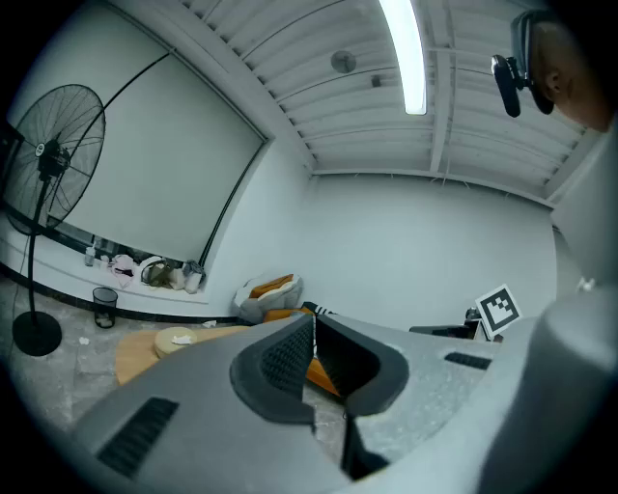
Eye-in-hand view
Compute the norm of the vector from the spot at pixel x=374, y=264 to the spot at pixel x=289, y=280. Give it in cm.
103.0 cm
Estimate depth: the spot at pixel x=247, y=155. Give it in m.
1.684 m
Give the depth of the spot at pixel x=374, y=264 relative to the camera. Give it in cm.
166.3 cm
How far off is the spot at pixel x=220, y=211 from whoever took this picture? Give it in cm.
160.7 cm
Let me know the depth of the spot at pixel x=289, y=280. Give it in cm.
167.1 cm
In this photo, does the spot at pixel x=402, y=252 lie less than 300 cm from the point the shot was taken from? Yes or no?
yes
